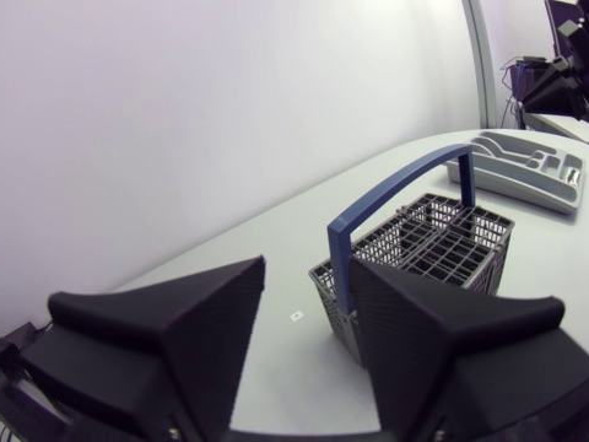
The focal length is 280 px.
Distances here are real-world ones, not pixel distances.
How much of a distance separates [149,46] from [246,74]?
25.9cm

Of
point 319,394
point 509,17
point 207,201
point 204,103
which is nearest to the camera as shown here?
point 319,394

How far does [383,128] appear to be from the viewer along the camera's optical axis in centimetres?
88.2

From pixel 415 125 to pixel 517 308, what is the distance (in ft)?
3.525

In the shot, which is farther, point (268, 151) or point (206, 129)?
point (268, 151)

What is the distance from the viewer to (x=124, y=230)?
0.598 m

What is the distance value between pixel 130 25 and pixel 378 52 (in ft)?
2.479

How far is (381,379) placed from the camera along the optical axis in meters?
0.075

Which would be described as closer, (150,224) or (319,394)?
(319,394)

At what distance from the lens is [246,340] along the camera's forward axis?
9.2cm

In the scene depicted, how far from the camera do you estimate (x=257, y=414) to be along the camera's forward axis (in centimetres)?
28.2

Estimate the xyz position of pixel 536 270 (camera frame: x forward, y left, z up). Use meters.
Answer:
(0.305, -0.372, -0.087)

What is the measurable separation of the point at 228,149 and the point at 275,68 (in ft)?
0.813

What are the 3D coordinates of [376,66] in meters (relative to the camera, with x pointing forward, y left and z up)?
(0.789, -0.267, 0.506)

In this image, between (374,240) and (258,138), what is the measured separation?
474 millimetres

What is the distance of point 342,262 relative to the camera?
22.0 centimetres

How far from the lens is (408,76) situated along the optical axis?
86.3 cm

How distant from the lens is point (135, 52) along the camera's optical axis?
18.68 inches

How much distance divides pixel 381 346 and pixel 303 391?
0.924 feet

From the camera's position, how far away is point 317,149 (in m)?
0.789

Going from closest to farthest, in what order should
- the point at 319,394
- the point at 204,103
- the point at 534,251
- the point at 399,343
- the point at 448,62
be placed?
the point at 399,343 < the point at 319,394 < the point at 534,251 < the point at 204,103 < the point at 448,62

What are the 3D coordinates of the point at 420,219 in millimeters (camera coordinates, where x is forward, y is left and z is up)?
(334, -162, 1)

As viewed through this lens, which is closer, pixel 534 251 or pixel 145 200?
pixel 534 251
